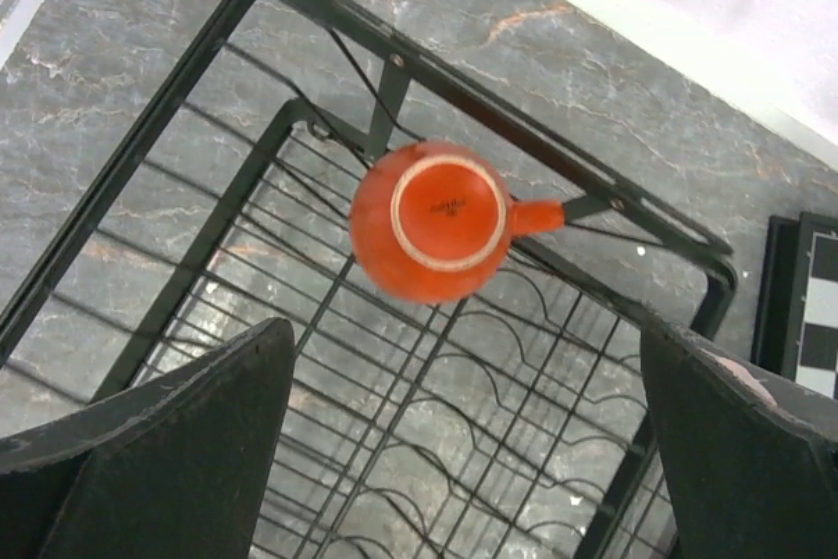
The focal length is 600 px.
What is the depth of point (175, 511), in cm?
9.0
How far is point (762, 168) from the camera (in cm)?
51.2
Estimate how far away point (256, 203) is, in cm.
42.4
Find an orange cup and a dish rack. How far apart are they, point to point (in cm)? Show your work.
Orange cup: at (435, 216), depth ≈ 19.7 cm
Dish rack: at (469, 470), depth ≈ 42.8 cm
Gap across the image ≈ 16.6 cm
Depth gap = 42.8 − 19.7 = 23.1 cm
Total distance = √(gap across the image² + depth gap²) = √(16.6² + 23.1²) = 28.4 cm
